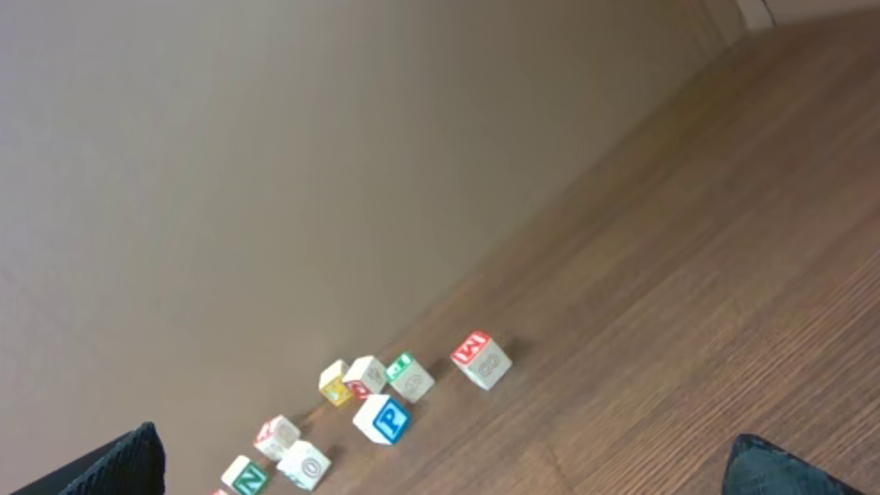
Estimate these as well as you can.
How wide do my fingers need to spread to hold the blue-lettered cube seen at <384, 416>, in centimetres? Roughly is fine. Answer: 4 cm
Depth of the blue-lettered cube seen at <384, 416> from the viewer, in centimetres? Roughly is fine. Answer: 48 cm
